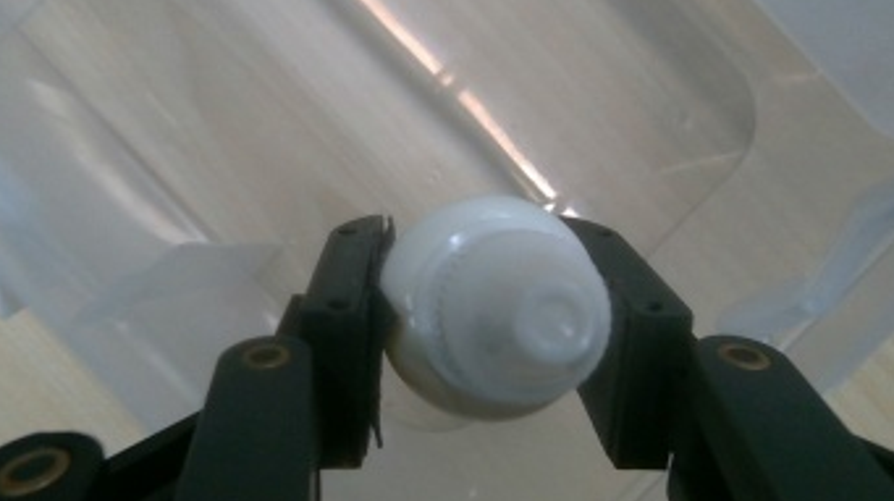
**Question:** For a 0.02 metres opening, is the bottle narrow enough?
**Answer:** No

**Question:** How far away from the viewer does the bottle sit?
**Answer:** 0.073 metres

